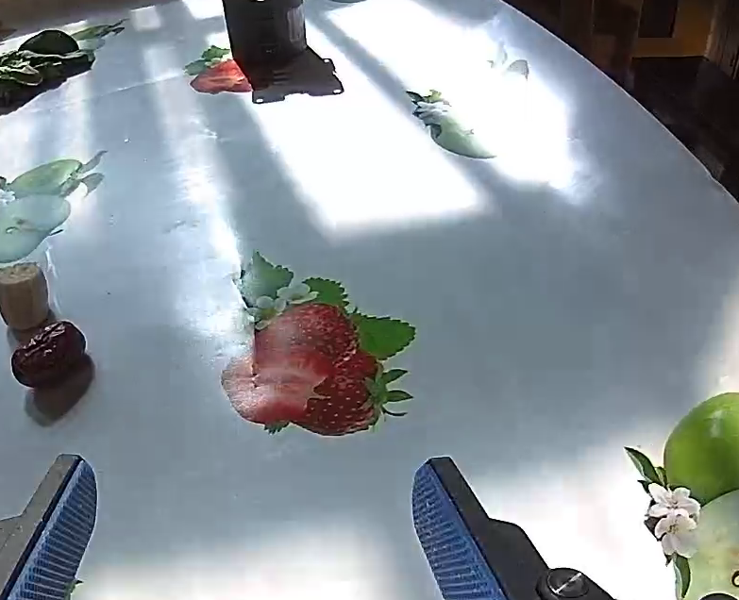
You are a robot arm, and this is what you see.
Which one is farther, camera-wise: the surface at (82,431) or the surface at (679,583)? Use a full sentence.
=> Depth comparison of the surface at (82,431) and the surface at (679,583): the farther is the surface at (82,431).
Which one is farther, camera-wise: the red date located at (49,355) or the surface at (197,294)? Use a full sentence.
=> Depth comparison of the red date located at (49,355) and the surface at (197,294): the farther is the surface at (197,294).
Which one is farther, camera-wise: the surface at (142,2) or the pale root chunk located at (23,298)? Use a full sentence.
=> Depth comparison of the surface at (142,2) and the pale root chunk located at (23,298): the farther is the surface at (142,2).
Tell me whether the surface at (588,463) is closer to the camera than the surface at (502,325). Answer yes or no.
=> Yes.
